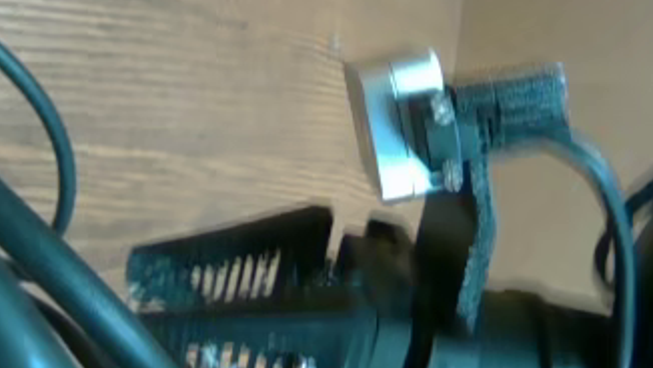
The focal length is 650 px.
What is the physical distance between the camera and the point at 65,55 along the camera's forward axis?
0.408 m

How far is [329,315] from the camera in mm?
172

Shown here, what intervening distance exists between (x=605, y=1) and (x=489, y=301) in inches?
32.19

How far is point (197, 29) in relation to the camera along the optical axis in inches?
20.33

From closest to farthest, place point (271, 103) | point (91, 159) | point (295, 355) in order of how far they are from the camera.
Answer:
point (295, 355) → point (91, 159) → point (271, 103)

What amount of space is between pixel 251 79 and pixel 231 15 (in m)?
0.063

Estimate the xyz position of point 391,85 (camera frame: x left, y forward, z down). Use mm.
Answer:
(-17, 184, -27)

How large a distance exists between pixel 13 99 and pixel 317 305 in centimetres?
29.1

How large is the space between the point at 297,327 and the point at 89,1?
33.3cm

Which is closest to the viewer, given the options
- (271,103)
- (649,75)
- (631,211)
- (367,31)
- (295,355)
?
(295,355)

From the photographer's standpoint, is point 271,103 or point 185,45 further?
point 271,103

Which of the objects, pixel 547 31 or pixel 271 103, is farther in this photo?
pixel 547 31

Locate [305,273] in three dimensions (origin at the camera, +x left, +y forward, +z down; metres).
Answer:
(0.009, 0.246, 0.033)

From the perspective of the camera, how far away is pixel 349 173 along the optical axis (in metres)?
0.764

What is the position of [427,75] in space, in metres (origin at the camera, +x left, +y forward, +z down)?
(-0.027, 0.183, -0.030)

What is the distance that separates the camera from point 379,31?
30.92 inches

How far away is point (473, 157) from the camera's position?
0.621 feet

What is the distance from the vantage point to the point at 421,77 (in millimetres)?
183

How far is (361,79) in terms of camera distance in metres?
0.186

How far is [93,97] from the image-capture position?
0.433 metres

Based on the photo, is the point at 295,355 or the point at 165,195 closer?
the point at 295,355

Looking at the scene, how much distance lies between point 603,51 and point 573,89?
0.060 m

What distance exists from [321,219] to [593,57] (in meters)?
0.784
